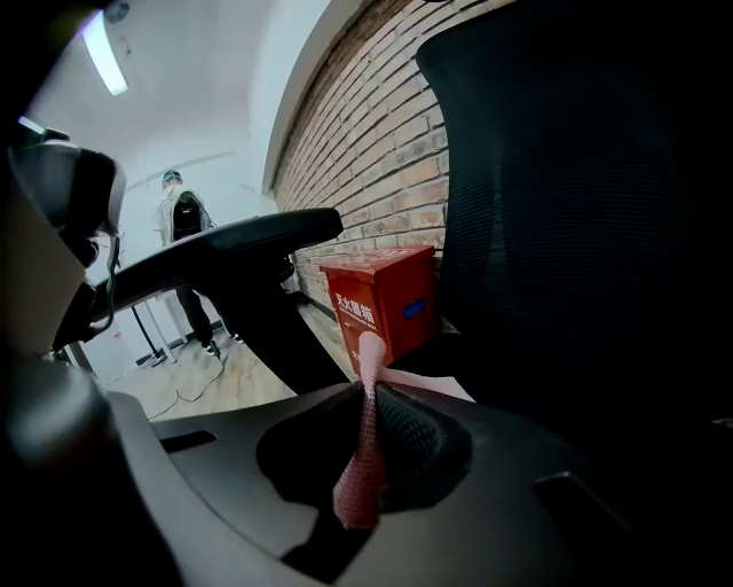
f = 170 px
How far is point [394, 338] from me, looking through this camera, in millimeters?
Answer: 418
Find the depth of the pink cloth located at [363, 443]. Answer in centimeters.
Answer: 9.6
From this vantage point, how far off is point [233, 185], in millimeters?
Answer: 1608
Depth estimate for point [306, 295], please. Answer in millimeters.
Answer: 2020
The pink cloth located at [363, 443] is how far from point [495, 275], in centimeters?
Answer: 20.0
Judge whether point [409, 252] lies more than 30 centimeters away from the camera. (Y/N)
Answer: Y
